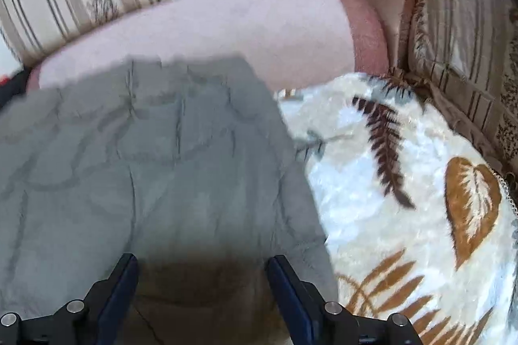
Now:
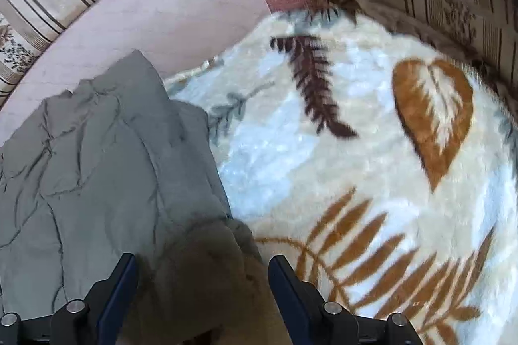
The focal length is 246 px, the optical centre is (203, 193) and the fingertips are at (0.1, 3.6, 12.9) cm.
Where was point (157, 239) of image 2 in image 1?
[276, 240]
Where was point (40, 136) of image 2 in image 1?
[119, 91]
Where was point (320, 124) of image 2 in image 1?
[387, 188]
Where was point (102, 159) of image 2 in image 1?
[210, 142]
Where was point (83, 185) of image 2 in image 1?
[179, 160]
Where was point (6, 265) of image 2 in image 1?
[44, 211]
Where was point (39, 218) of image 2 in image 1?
[112, 176]
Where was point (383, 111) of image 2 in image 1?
[435, 194]
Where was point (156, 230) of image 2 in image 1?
[276, 232]
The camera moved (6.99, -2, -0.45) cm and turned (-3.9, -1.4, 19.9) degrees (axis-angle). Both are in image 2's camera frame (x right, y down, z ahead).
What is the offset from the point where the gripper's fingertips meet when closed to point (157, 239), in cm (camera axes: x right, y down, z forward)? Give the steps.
Match in image 1: (276, 240)
Lens distortion: small
With the camera's turn undone = (276, 240) rotated by (3.9, 1.4, -19.9) degrees = (291, 195)
Parallax in x = 291 − 157 = 134 px
Pixels from centre = 291 − 203 = 88 px
Depth = (focal length × move right − pixels from centre × move ahead) / parallax = (246 × 6.99 − 88 × (-0.45)) / 134 = (1719.54 − (-39.6)) / 134 = 1759.14 / 134 = 13.1 cm
Right of the camera = (x − centre x) × depth / focal length = (157 − 203) × 13.1 / 246 = -2.4 cm
Down from the camera = (y − centre y) × depth / focal length = (239 − 193) × 13.1 / 246 = 2.4 cm
From the fingertips = (right, down, depth) − fingertips = (-2.4, 2.4, 13.1) − (0.1, 3.6, 12.9) = (-2.5, -1.2, 0.2) cm
If I closed now, would that point be between the fingertips? maybe
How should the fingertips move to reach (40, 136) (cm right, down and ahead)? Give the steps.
Match in image 1: (119, 91)
Lens distortion: too large to triangulate
Depth by eye ≈ 22.7 cm
Right of the camera ≈ -18.4 cm
Down from the camera ≈ -6.4 cm
From the fingertips = (right, down, depth) − fingertips = (-18.4, -6.4, 22.7) − (0.1, 3.6, 12.9) = (-18.5, -10.0, 9.8) cm
If I closed now, would that point be between the fingertips? no
